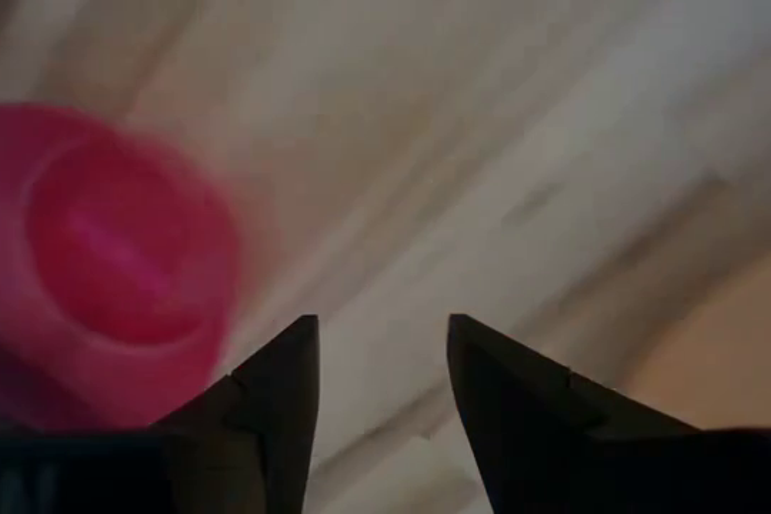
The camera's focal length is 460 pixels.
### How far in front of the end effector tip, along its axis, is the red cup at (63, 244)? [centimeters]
8.0

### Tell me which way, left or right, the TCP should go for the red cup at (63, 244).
left

